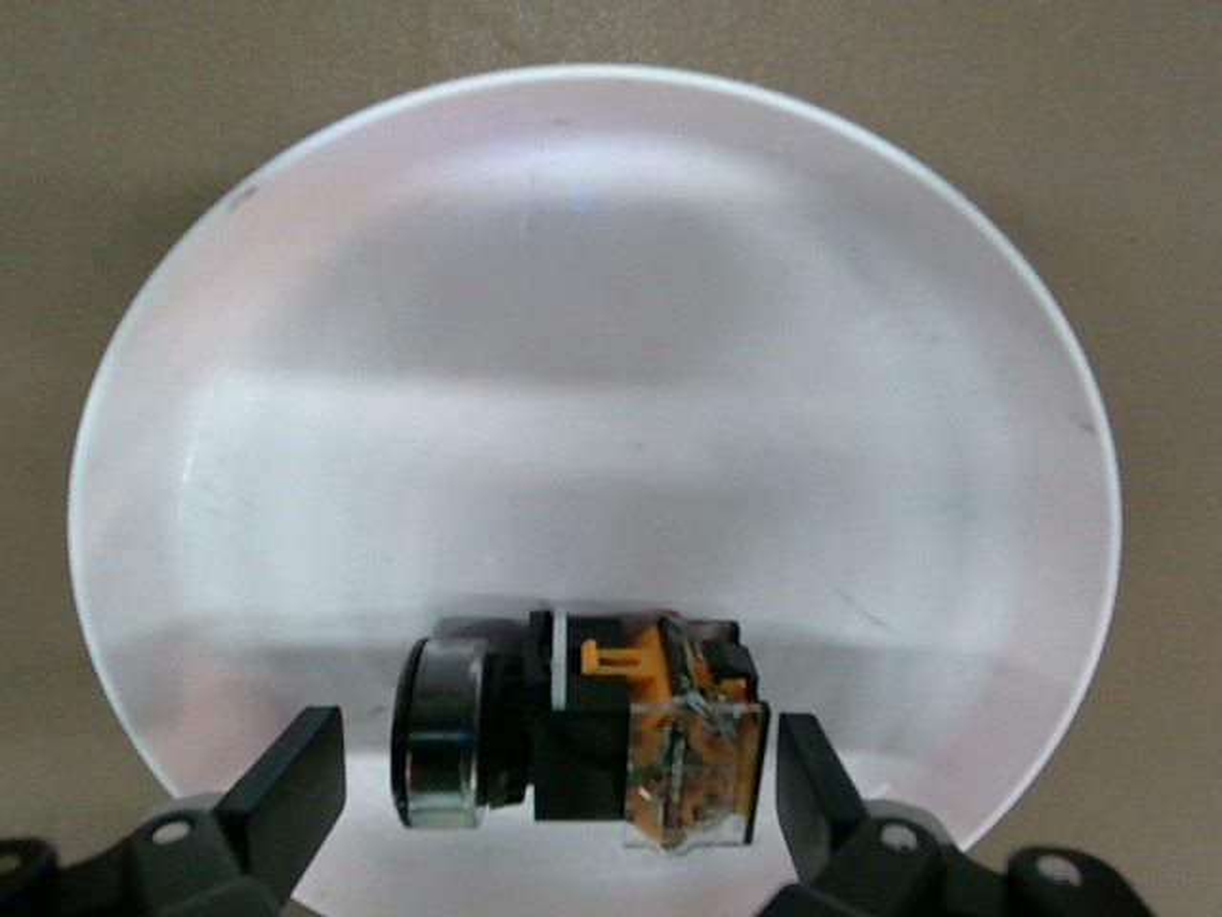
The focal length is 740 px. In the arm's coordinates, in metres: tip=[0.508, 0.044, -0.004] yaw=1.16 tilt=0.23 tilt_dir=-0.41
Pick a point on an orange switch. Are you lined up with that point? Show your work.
Orange switch: pixel (573, 736)
Going straight down, the gripper lands at: (567, 730)
Error right in the image ≈ 0.004 m
Error up in the image ≈ 0.024 m
Image right, in the arm's axes = (cos(yaw), sin(yaw)) = (cos(1.16), sin(1.16)) = (0.399, 0.917)
Image up, in the arm's axes = (-sin(yaw), cos(yaw)) = (-0.917, 0.399)
Move = error right · image right + error up · image up = 0.004 · (0.399, 0.917) + 0.024 · (-0.917, 0.399) = (-0.020, 0.013) m
New position = tip + move = (0.508, 0.044) + (-0.020, 0.013) = (0.488, 0.057) m
Distance to move = √((-0.020)² + 0.013²) = 0.024 m
Lined up (within 0.02 m)? 0.024 ≥ 0.02, so no
